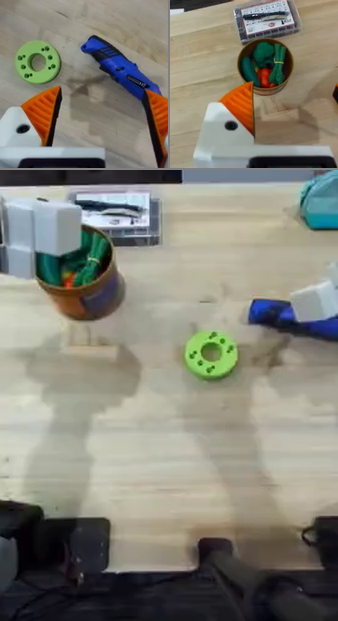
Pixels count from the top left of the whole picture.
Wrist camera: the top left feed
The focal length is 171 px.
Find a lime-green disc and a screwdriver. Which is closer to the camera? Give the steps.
Lime-green disc: at (38, 62), depth ~ 32.9 cm
Screwdriver: at (119, 70), depth ~ 29.7 cm
Compare the depths: 29.7 < 32.9
Answer: screwdriver
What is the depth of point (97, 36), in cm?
33.1
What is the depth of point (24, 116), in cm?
9.6
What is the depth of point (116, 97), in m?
0.352
